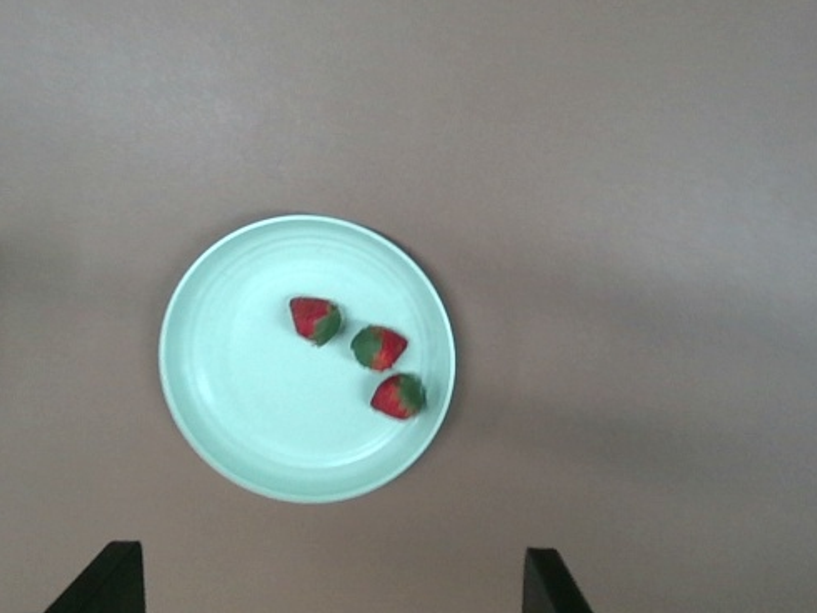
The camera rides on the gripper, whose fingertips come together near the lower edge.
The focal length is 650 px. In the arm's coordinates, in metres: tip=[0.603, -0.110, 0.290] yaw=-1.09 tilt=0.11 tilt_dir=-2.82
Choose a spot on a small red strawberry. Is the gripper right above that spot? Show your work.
Small red strawberry: pixel (379, 345)
Going straight down, the gripper lands at: (366, 356)
Gap right in the image: about 0.008 m
Gap up in the image: about 0.007 m
Image right, in the arm's axes = (cos(yaw), sin(yaw)) = (cos(-1.09), sin(-1.09)) = (0.462, -0.887)
Image up, in the arm's axes = (-sin(yaw), cos(yaw)) = (0.887, 0.462)
Move = gap right * image right + gap up * image up = 0.008 * (0.462, -0.887) + 0.007 * (0.887, 0.462) = (0.010, -0.004) m
Target = tip + move = (0.603, -0.110) + (0.010, -0.004) = (0.613, -0.114) m
Length of the move = sqrt(0.010^2 + (-0.004)^2) = 0.011 m
Lined up (within 0.02 m)? 0.011 < 0.02, so yes
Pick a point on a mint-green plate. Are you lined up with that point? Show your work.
Mint-green plate: pixel (272, 407)
Going straight down, the gripper lands at: (366, 356)
Gap right in the image: about -0.069 m
Gap up in the image: about -0.042 m
Image right, in the arm's axes = (cos(yaw), sin(yaw)) = (cos(-1.09), sin(-1.09)) = (0.462, -0.887)
Image up, in the arm's axes = (-sin(yaw), cos(yaw)) = (0.887, 0.462)
Move = gap right * image right + gap up * image up = -0.069 * (0.462, -0.887) + (-0.042) * (0.887, 0.462) = (-0.069, 0.042) m
Target = tip + move = (0.603, -0.110) + (-0.069, 0.042) = (0.534, -0.068) m
Length of the move = sqrt((-0.069)^2 + 0.042^2) = 0.081 m
Lined up (within 0.02 m)? 0.081 >= 0.02, so no
